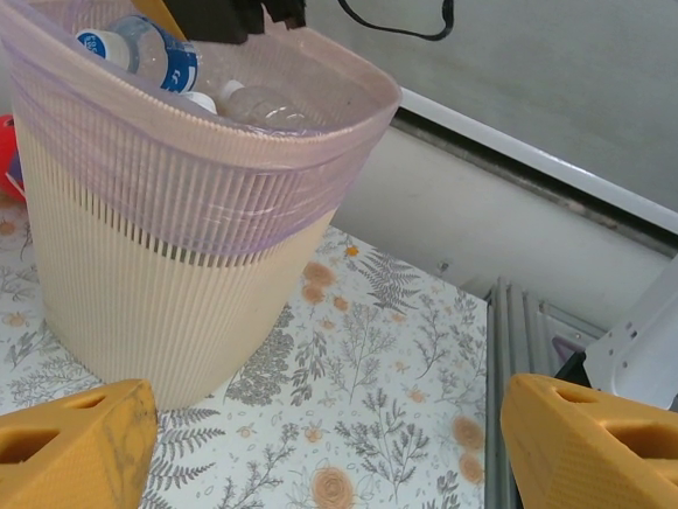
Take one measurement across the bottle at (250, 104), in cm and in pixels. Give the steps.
Real size ≈ 8.4 cm
Opposite edges: (218, 97), (305, 116)
Size in pixels = √((305 − 218)² + (116 − 97)²) = 89 px
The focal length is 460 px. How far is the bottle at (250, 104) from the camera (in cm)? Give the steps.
Depth = focal length × real size ÷ size in pixels = 460 × 8.4 ÷ 89 = 43.4 cm
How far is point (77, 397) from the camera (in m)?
0.083
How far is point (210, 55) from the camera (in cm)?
42.2
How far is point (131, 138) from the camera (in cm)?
22.4
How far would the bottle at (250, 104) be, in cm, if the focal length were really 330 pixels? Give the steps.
Depth = focal length × real size ÷ size in pixels = 330 × 8.4 ÷ 89 = 31.1 cm
